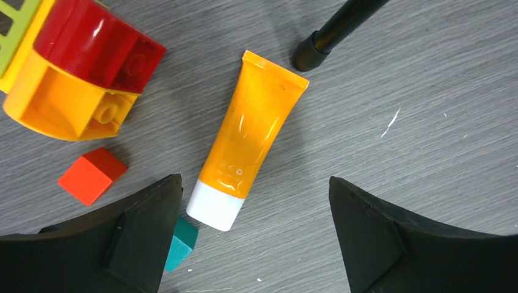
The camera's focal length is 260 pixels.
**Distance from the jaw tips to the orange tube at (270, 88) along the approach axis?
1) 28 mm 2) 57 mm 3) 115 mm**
2) 57 mm

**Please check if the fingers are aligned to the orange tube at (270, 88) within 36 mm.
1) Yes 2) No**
1) Yes

